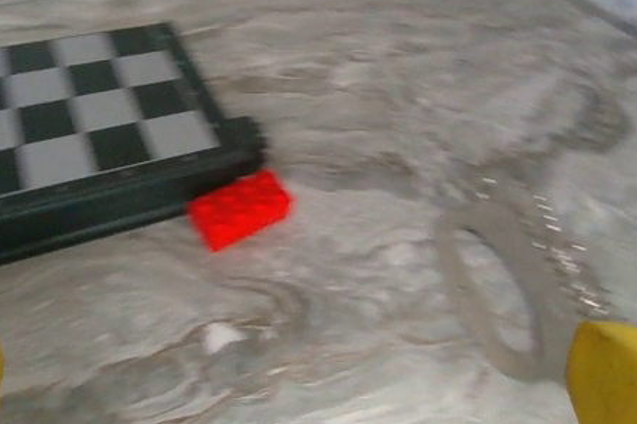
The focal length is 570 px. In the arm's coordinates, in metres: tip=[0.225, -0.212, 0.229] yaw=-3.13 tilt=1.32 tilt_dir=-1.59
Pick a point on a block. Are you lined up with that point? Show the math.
Block: pixel (240, 209)
Spot straight below the gripper: below the image
Offset right in the image: about -0.007 m
Offset up in the image: about 0.205 m
Image right, in the arm's axes = (cos(yaw), sin(yaw)) = (cos(-3.13), sin(-3.13)) = (-1.000, -0.012)
Image up, in the arm's axes = (-sin(yaw), cos(yaw)) = (0.012, -1.000)
Move = offset right * image right + offset up * image up = -0.007 * (-1.000, -0.012) + 0.205 * (0.012, -1.000) = (0.009, -0.205) m
New position = tip + move = (0.225, -0.212) + (0.009, -0.205) = (0.234, -0.417) m
Distance to move = sqrt(0.009^2 + (-0.205)^2) = 0.205 m
Lined up (within 0.02 m)? 0.205 >= 0.02, so no
